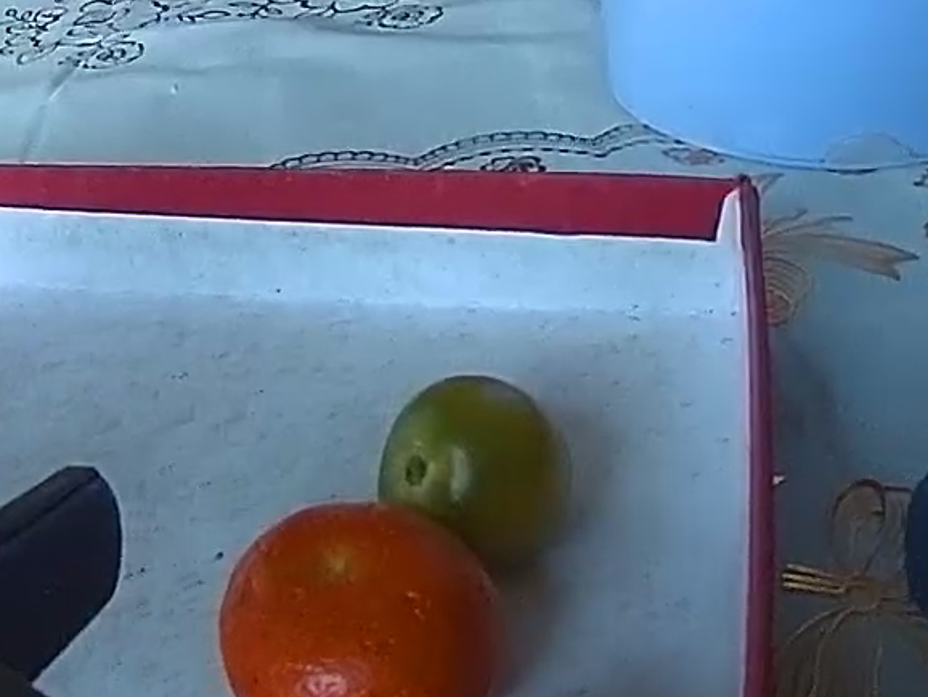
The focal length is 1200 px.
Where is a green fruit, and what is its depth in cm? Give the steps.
Pixel: (471, 456)
Edges: (400, 414), (564, 515)
Apparent size = √((564 - 400)² + (515 - 414)²) = 193 px
Physical size ≈ 3.3 cm
Depth = focal length × physical size / apparent size = 1200 × 3.3 / 193 = 20.5 cm
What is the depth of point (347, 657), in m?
0.159
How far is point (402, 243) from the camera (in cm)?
28.0
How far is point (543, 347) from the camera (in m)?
0.266
